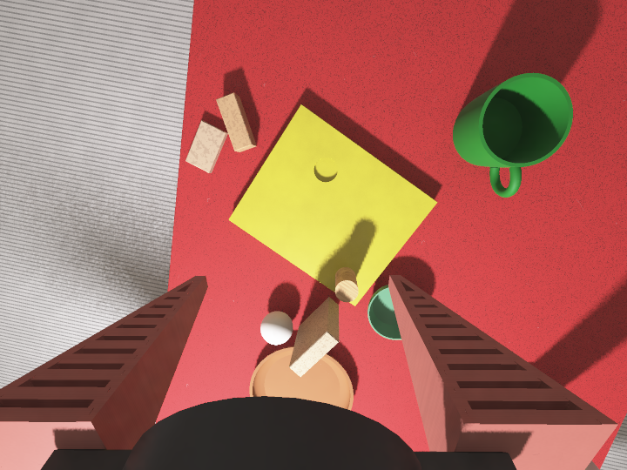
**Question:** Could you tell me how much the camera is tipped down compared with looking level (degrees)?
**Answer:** 78

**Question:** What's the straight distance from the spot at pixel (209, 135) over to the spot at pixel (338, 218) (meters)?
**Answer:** 0.186

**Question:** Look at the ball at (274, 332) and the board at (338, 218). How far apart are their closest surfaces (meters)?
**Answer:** 0.062

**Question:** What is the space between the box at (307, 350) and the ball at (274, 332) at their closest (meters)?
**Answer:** 0.006

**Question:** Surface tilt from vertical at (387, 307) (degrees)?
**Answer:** 90

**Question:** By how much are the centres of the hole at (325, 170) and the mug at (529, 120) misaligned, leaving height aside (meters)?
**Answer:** 0.193

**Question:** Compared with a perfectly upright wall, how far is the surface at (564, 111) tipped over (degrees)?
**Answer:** 2

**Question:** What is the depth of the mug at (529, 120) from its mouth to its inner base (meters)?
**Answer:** 0.070

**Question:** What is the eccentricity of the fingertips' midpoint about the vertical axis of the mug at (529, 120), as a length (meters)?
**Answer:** 0.215

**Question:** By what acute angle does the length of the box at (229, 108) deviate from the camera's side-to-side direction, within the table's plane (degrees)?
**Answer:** 72

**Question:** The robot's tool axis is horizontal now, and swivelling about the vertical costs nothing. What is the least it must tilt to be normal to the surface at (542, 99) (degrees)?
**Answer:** 1

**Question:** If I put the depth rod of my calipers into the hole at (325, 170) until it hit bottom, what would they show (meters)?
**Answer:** 0.005

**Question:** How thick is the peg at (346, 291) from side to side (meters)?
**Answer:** 0.026

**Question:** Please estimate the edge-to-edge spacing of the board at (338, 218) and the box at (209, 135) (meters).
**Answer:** 0.052

